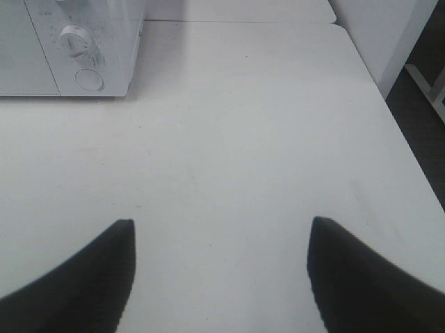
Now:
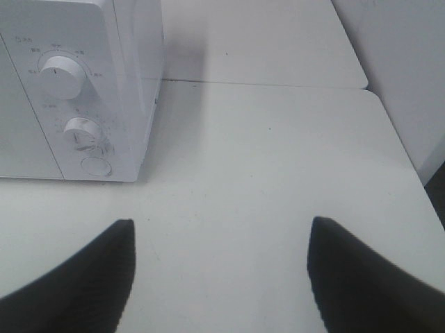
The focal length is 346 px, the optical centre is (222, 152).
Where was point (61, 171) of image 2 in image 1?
[57, 86]
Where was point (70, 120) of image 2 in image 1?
[64, 28]
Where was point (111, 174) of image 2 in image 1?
[103, 88]
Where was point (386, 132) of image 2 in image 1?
[352, 56]
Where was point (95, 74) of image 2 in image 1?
out of view
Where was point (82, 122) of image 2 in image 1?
[75, 28]
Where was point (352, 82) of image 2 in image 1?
[321, 18]
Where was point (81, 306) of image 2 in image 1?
on the gripper
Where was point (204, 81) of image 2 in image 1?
[184, 20]
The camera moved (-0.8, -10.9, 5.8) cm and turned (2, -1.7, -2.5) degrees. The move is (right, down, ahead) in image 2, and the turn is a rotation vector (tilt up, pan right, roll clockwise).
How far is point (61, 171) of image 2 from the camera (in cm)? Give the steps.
Same point in image 1: (57, 86)
Lens distortion: small
Corrected for the turn = (57, 86) rotated by (-2, 1.7, 2.5) degrees = (73, 92)
Disparity in y = 92 - 171 = -79 px
Pixels from centre = 92 - 152 = -60 px
Depth = (focal length · move down - pixels from centre · move ahead) / disparity = (346 · (-10.9) - (-60) · 5.8) / (-79) = (-3771.4 - (-348)) / (-79) = -3423.4 / (-79) = 43.3 cm
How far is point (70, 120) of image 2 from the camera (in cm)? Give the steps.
Same point in image 1: (64, 28)
Lens distortion: small
Corrected for the turn = (64, 28) rotated by (-2, 1.7, 2.5) degrees = (83, 37)
Disparity in y = 37 - 120 = -83 px
Pixels from centre = 37 - 152 = -115 px
Depth = (focal length · move down - pixels from centre · move ahead) / disparity = (346 · (-10.9) - (-115) · 5.8) / (-83) = (-3771.4 - (-667)) / (-83) = -3104.4 / (-83) = 37.4 cm
